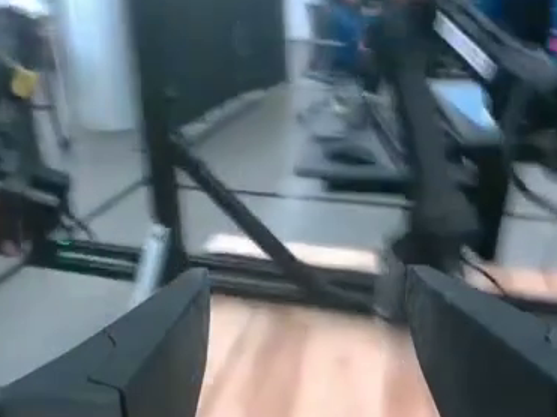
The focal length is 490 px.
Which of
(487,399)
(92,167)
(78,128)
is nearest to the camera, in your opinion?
(487,399)

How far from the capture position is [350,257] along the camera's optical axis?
79.0 centimetres

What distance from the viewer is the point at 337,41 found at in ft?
15.148

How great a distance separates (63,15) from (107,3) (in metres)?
0.372

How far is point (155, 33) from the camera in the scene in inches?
22.84

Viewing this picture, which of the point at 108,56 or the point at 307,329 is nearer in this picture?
the point at 307,329

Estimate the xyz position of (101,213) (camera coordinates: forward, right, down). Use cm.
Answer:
(281.2, -103.4, 3.0)

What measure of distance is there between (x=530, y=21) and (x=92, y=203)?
2546 mm

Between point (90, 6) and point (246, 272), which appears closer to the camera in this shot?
point (246, 272)

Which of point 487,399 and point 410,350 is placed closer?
point 487,399

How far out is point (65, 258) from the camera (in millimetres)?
786

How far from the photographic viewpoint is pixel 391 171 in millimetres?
982

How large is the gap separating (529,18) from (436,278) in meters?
1.084

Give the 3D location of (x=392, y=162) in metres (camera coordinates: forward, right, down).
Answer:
(1.017, 0.235, -0.095)

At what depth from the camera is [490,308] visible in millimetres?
84

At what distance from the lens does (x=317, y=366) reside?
58.3cm

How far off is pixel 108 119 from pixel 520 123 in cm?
424.7

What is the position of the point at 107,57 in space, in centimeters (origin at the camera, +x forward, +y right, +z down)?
(407.6, -145.9, -128.6)

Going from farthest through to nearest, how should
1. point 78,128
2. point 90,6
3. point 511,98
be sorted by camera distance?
point 78,128, point 90,6, point 511,98

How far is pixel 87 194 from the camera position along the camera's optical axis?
3055 millimetres

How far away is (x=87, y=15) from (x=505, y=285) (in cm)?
412.5

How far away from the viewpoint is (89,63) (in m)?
4.071

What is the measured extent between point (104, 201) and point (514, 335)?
3067mm
